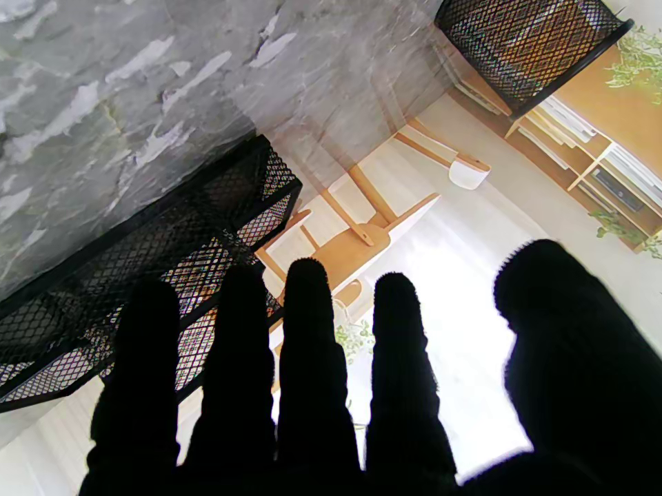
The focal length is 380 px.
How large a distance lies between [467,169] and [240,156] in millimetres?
407

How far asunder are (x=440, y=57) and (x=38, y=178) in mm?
376

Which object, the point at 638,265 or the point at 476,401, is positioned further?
the point at 638,265

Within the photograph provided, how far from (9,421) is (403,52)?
539 millimetres

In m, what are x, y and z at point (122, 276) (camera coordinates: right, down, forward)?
(-0.124, 0.017, 0.220)

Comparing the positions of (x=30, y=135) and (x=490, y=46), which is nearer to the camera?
(x=30, y=135)

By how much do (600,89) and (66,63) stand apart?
0.70 meters

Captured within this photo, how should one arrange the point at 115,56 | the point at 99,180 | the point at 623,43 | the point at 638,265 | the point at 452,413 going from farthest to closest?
the point at 623,43
the point at 638,265
the point at 452,413
the point at 99,180
the point at 115,56

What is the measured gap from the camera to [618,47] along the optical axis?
0.61 meters

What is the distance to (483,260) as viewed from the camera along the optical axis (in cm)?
50.0

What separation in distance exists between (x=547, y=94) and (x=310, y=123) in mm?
164

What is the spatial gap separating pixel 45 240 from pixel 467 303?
0.45 metres

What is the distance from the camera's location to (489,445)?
43.6 centimetres

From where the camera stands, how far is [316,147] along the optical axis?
1.132ft

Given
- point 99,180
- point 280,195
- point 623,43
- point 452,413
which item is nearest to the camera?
point 99,180

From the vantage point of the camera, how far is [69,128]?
0.410 ft

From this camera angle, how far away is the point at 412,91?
0.43 meters

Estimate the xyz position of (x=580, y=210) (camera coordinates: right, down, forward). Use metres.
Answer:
(0.337, -0.051, 0.514)

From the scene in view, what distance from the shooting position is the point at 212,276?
0.24 meters

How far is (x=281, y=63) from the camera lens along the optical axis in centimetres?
18.5

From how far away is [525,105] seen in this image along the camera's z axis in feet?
0.89

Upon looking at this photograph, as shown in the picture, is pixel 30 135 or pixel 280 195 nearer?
pixel 30 135

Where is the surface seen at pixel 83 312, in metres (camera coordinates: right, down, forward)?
(-0.139, 0.036, 0.207)
